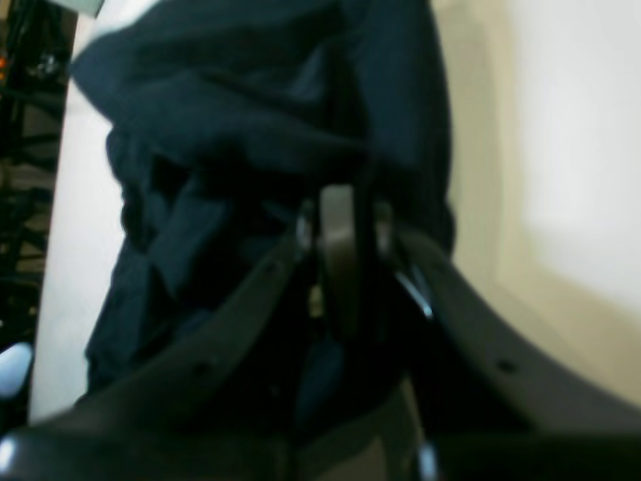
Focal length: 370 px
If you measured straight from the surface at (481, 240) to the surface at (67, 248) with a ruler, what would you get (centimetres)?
56.5 cm
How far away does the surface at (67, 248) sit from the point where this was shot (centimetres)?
53.3 cm
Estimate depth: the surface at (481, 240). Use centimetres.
13.9 cm
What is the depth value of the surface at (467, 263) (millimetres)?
141 mm
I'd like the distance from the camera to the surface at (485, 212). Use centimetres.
13.9 cm
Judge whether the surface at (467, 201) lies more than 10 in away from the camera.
no
